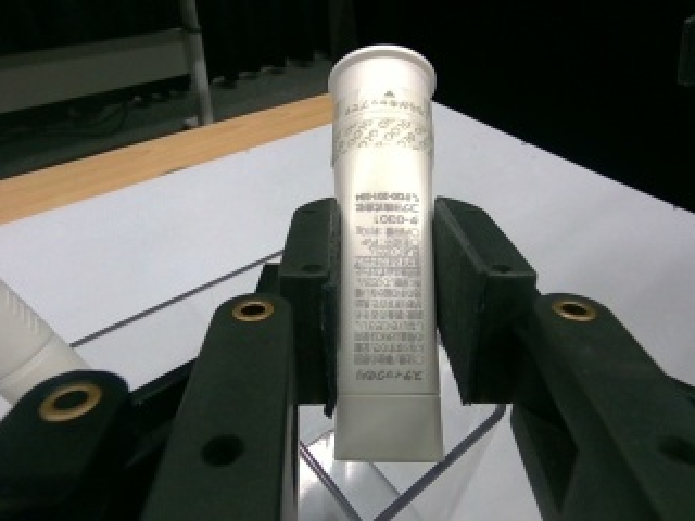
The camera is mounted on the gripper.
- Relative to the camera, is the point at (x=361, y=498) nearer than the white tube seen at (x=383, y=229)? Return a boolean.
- False
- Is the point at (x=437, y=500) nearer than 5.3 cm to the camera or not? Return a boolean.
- False
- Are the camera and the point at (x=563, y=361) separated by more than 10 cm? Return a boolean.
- False
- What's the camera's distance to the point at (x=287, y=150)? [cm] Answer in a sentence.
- The camera sees the point at (x=287, y=150) at a depth of 37.6 cm.
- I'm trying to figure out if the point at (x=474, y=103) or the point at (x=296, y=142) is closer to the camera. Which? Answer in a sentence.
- Checking the point at (x=474, y=103) against the point at (x=296, y=142), the one with less depth is the point at (x=296, y=142).
